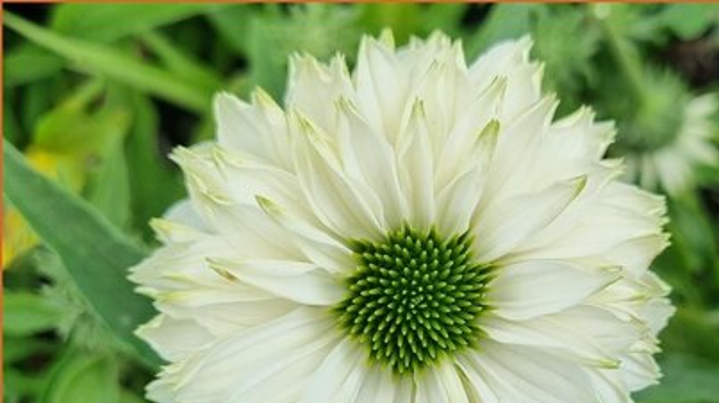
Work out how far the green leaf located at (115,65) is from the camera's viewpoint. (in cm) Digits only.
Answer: 33.6
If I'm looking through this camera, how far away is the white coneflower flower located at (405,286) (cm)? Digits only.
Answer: 26.8
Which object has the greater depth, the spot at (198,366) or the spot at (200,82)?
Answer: spot at (200,82)
